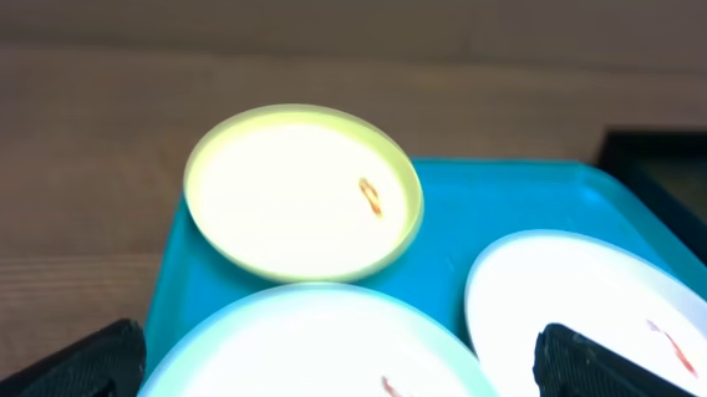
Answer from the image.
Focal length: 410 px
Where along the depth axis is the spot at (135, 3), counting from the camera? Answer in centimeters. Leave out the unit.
49.5
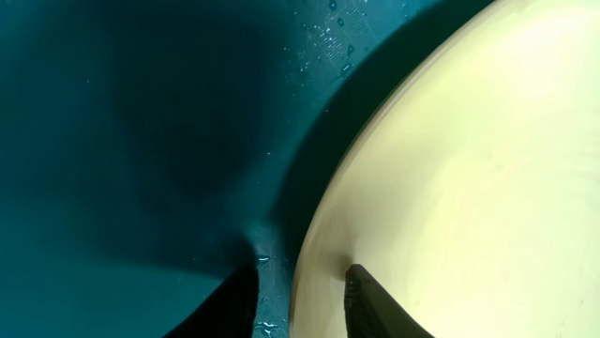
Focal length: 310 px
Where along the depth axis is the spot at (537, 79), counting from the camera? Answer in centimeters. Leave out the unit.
8.9
